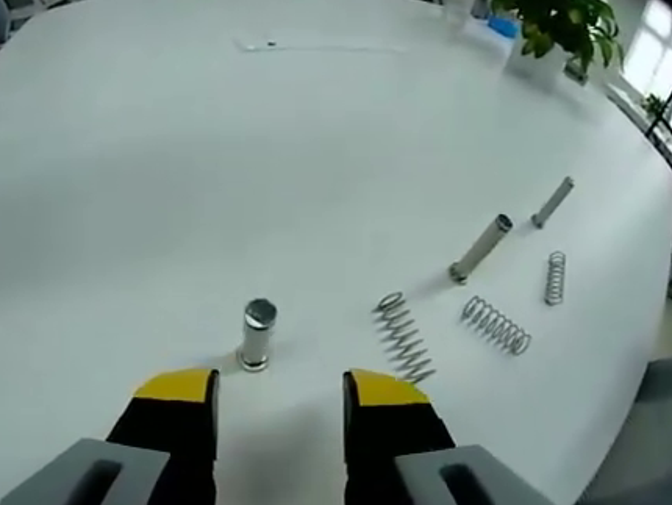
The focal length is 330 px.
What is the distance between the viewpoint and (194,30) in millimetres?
387

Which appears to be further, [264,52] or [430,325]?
[264,52]

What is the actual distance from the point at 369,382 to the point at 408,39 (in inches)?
25.49

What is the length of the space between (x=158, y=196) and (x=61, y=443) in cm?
17.1

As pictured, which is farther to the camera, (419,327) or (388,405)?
(419,327)

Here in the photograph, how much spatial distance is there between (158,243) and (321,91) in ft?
0.795

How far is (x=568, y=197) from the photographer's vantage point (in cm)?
33.5

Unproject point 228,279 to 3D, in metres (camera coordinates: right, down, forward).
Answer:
(-0.060, 0.016, 0.181)

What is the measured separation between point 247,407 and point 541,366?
0.643 ft

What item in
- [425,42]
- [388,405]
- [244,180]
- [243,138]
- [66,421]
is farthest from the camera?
[425,42]

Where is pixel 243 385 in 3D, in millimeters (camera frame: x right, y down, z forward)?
(-44, 67, 150)

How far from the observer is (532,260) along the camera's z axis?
0.827 ft

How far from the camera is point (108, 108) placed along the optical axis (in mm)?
243

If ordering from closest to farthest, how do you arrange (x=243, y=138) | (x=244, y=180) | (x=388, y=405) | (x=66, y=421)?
(x=388, y=405), (x=66, y=421), (x=244, y=180), (x=243, y=138)

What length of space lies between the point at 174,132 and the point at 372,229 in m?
0.181

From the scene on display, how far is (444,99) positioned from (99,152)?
407 millimetres

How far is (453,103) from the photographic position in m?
0.393

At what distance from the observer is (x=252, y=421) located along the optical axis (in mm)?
141

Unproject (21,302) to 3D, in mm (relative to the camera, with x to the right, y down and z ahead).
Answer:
(-185, 37, 130)

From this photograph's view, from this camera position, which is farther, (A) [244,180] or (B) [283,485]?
(A) [244,180]

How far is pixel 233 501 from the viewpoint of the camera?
0.116 meters

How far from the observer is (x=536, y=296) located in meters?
0.230

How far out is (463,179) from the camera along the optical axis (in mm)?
291
